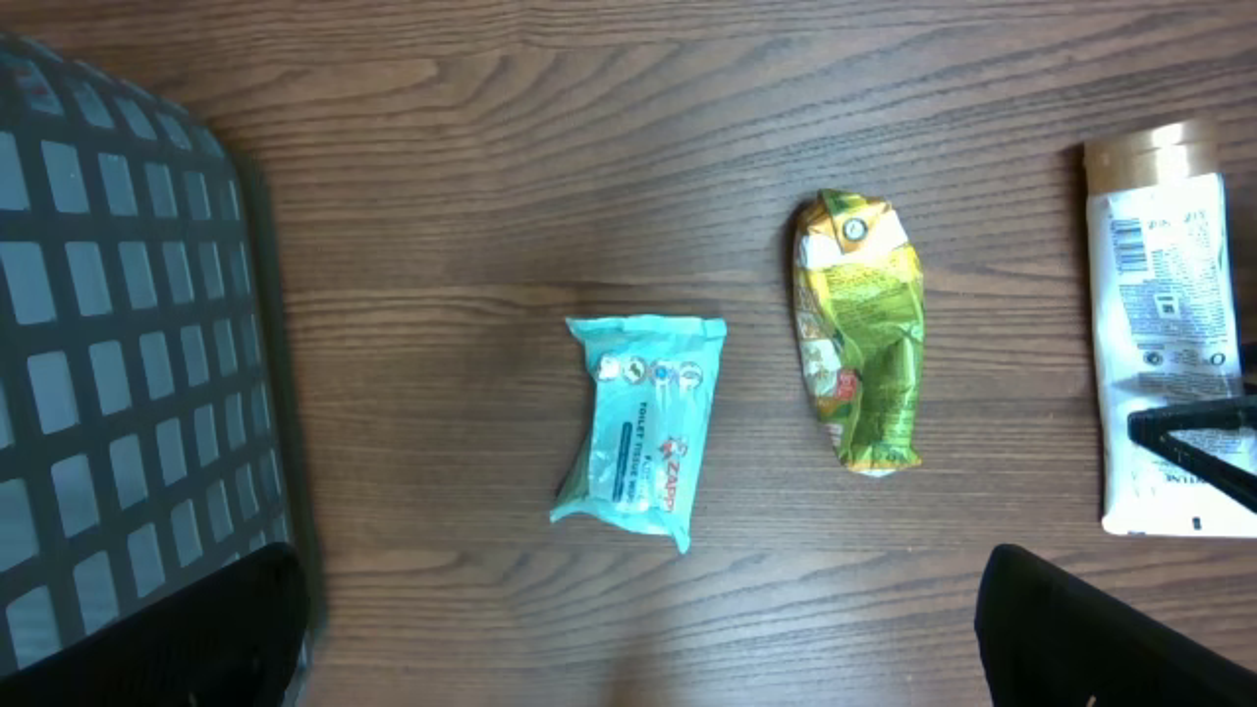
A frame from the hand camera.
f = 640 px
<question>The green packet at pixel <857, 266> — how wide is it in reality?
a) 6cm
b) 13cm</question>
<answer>a</answer>
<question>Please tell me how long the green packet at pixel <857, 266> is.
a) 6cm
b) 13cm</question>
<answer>b</answer>
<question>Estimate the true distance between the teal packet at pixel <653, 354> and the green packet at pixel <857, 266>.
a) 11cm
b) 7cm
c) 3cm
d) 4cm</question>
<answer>a</answer>
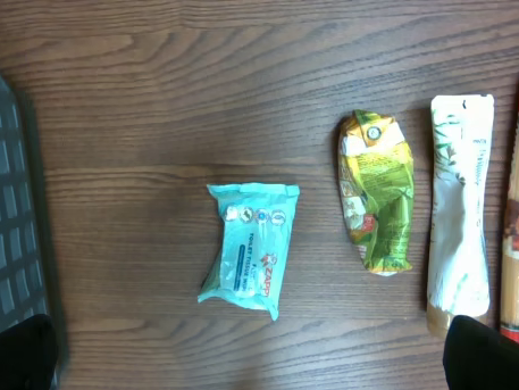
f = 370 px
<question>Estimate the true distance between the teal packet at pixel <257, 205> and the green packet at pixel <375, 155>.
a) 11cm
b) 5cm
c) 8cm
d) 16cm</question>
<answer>a</answer>
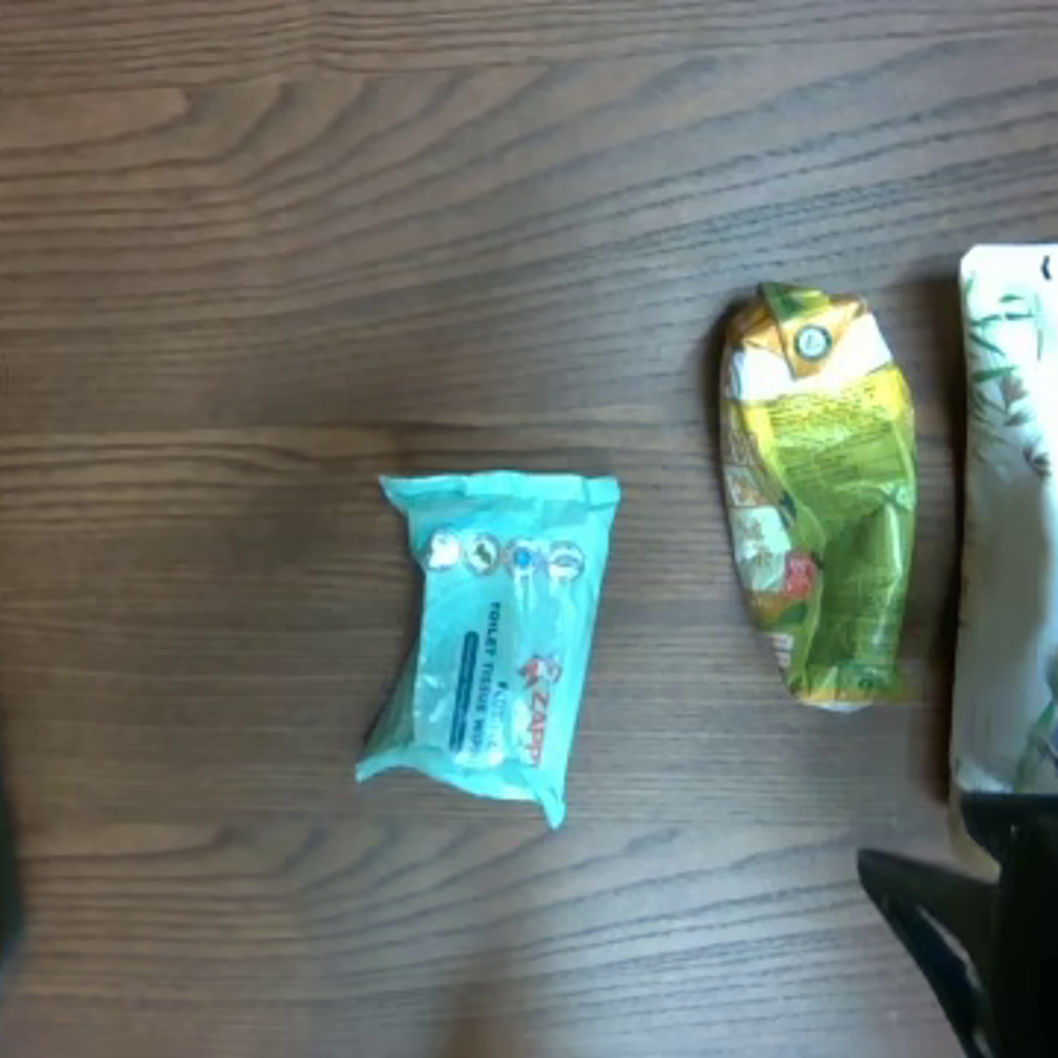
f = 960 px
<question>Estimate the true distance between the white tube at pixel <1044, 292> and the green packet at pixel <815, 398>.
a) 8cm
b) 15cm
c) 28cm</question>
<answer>a</answer>
